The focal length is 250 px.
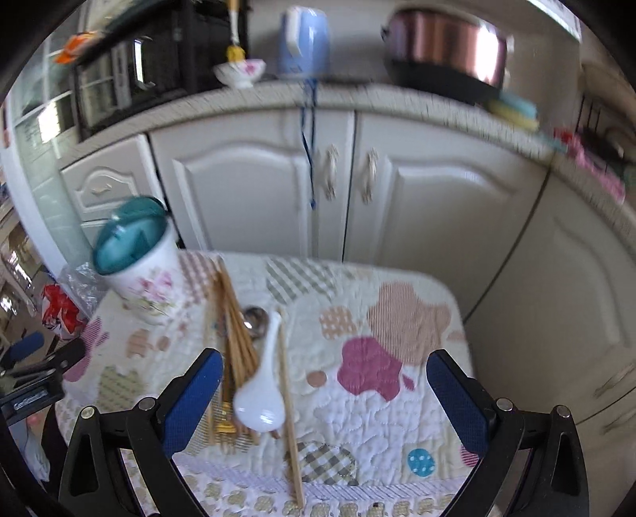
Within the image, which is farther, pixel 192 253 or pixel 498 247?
pixel 498 247

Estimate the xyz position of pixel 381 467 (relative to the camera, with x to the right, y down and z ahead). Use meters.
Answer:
(0.060, 0.182, 0.186)

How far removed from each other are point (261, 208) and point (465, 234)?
47.1 centimetres

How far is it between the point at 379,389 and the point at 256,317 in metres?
0.167

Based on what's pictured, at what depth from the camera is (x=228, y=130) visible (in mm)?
378

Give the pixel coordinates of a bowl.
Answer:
(240, 72)

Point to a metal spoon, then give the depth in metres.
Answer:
[256,318], 0.290 metres

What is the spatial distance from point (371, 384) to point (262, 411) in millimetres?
122

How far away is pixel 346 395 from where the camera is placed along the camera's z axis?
0.797ft

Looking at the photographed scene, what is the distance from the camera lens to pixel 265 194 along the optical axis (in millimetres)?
485

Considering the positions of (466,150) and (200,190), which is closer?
(466,150)

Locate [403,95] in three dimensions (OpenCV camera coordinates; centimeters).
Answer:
(13.2, -29.9, 29.1)

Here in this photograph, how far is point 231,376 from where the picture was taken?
249mm

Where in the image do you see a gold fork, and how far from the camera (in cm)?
[226,418], 21.7 cm

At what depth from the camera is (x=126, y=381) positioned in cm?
22.6

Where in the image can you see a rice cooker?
[449, 48]

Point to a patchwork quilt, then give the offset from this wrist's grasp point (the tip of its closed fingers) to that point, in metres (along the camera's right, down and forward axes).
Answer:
(378, 358), offset (0.067, 0.053, 0.145)

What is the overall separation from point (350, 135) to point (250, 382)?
0.413 m

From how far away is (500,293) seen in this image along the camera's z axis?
559 mm

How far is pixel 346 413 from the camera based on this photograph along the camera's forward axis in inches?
9.02

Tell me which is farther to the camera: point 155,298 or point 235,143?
point 235,143

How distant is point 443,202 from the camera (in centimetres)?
44.8

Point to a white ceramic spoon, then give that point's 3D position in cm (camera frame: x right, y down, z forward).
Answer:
[260, 398], at (-6.1, 11.6, 22.1)
